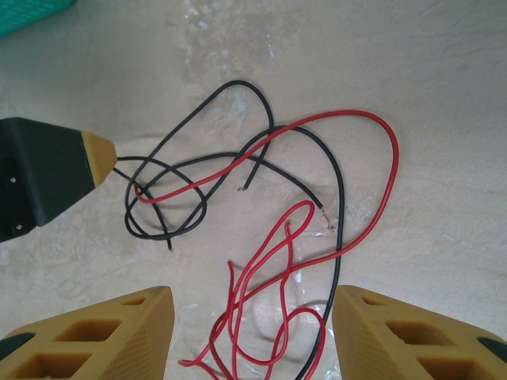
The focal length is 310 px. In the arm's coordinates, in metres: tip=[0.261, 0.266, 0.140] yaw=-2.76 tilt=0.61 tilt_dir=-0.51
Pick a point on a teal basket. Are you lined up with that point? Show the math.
Teal basket: at (18, 13)
Spot straight below the gripper: (331, 236)
Offset right in the image ≈ -0.279 m
Offset up in the image ≈ 0.196 m
Image right, in the arm's axes = (cos(yaw), sin(yaw)) = (cos(-2.76), sin(-2.76)) = (-0.928, -0.372)
Image up, in the arm's axes = (-sin(yaw), cos(yaw)) = (0.372, -0.928)
Move = offset right × image right + offset up × image up = -0.279 × (-0.928, -0.372) + 0.196 × (0.372, -0.928) = (0.332, -0.078) m
New position = tip + move = (0.261, 0.266) + (0.332, -0.078) = (0.593, 0.188) m
Distance to move = √(0.332² + (-0.078)²) = 0.341 m
Lined up (within 0.02 m)? 0.341 ≥ 0.02, so no
